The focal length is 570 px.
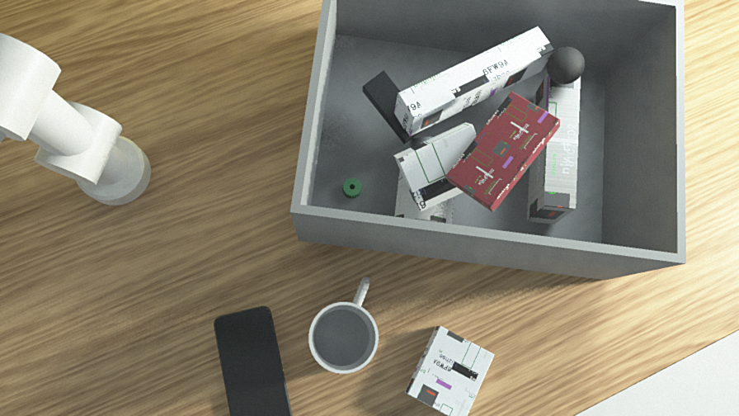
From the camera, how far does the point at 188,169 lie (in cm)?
73.3

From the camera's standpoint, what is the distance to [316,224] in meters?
0.601

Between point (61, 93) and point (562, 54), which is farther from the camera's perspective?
point (61, 93)

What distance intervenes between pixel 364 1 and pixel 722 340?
156.0 cm

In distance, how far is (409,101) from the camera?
2.083ft

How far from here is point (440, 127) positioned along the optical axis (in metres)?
0.767

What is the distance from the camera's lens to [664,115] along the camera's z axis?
634 millimetres

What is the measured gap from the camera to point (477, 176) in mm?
607

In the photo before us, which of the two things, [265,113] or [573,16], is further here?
[265,113]

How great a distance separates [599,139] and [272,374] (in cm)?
52.7

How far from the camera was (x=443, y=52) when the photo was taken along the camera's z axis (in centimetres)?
79.2

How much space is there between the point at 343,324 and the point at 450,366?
5.41 inches

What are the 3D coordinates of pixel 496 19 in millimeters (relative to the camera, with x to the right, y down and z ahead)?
(157, -233, 707)

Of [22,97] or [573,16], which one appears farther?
[573,16]

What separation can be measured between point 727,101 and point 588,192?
10.10 inches

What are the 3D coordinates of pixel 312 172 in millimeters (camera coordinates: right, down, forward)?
(-67, -42, 670)

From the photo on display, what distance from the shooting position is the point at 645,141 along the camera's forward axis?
668 millimetres

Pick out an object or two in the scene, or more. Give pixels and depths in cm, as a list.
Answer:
- box [503, 151]: 60.5 cm
- mug [345, 334]: 69.7 cm
- ball [565, 65]: 65.1 cm
